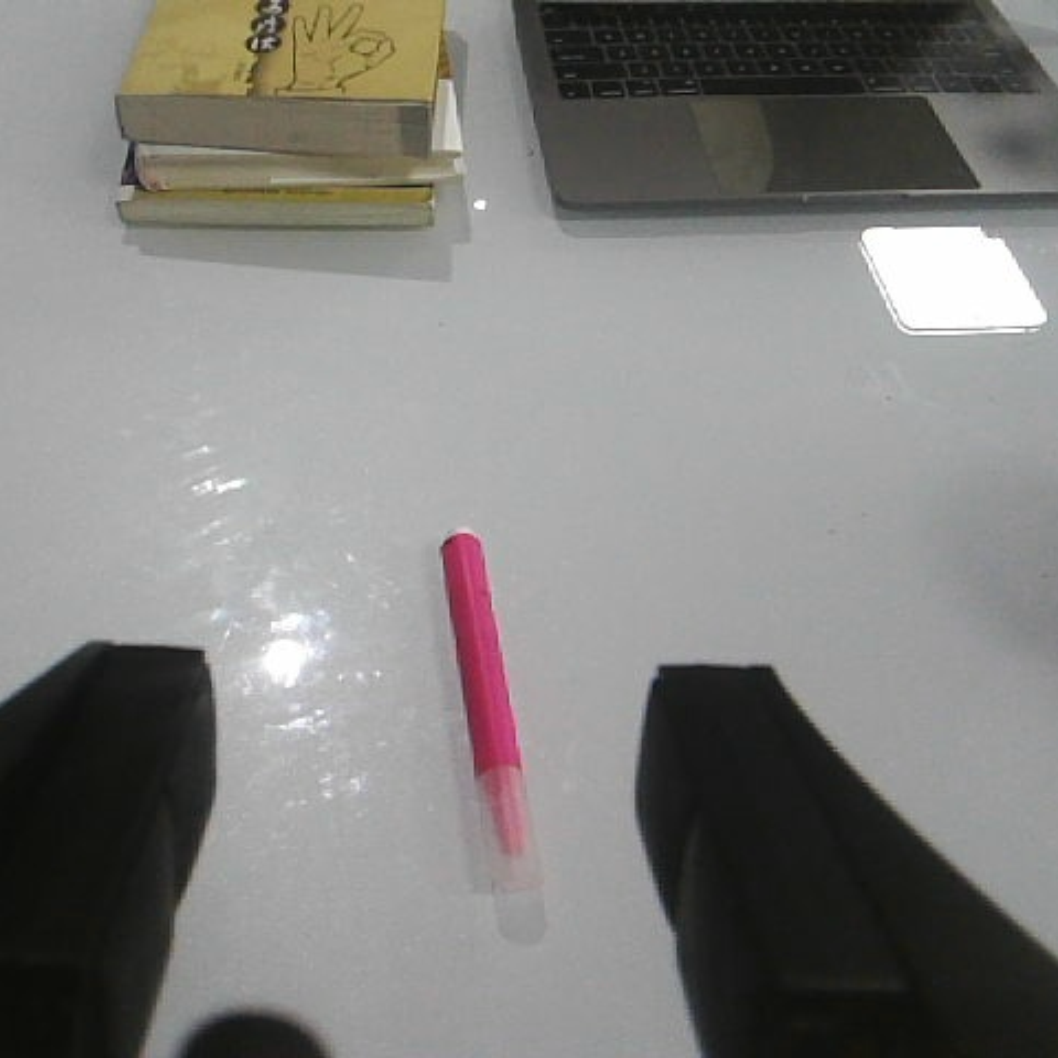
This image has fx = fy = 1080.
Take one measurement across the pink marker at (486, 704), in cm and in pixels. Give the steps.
True size ~ 12.7 cm
Endpoints: (458, 532), (518, 889)
Size in pixels = sqrt((518 - 458)**2 + (889 - 532)**2) = 362 px
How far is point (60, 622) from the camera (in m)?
0.390
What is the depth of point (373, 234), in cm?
53.5
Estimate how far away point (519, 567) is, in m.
0.411
